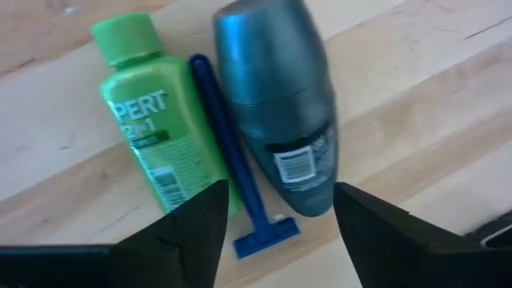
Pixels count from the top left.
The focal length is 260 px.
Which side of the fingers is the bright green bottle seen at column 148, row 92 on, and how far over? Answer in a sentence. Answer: Measured sideways from the fingers, the position of the bright green bottle seen at column 148, row 92 is 52mm to the left.
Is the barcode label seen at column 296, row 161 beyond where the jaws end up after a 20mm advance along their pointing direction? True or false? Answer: false
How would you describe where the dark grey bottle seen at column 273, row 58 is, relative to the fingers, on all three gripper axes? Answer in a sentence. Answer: The hand-frame displacement from the fingertips to the dark grey bottle seen at column 273, row 58 is 5mm to the left, 53mm up and 3mm back.
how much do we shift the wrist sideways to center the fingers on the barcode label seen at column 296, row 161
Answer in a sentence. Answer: Seen from the wrist camera, the barcode label seen at column 296, row 161 is offset from the fingertips by 7mm to the right.
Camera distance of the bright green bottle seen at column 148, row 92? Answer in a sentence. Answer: The bright green bottle seen at column 148, row 92 appears at a camera distance of 99mm.
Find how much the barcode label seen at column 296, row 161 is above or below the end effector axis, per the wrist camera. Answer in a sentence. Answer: Looking through the wrist camera, the vertical separation between the gripper's forward line and the barcode label seen at column 296, row 161 is 10mm up.
